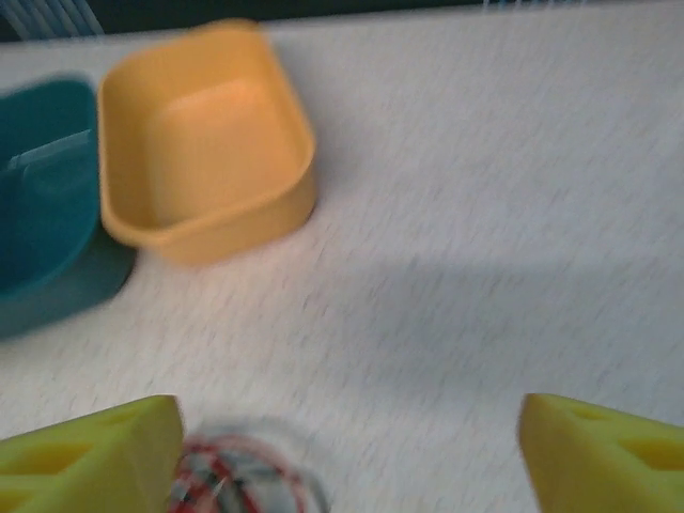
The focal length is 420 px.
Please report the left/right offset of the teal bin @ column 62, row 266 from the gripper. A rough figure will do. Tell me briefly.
191 mm left, roughly.
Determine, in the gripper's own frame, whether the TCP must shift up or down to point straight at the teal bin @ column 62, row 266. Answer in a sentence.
Go down.
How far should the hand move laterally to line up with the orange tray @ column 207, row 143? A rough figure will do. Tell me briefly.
Approximately 138 mm left.
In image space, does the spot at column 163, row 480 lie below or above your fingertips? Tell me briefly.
The spot at column 163, row 480 appears below the fingertips in the shot.
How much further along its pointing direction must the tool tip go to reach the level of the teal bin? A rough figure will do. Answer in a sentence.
That'd be 178 mm.
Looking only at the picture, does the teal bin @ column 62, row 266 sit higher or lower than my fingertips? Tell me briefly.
The teal bin @ column 62, row 266 is higher in the picture.
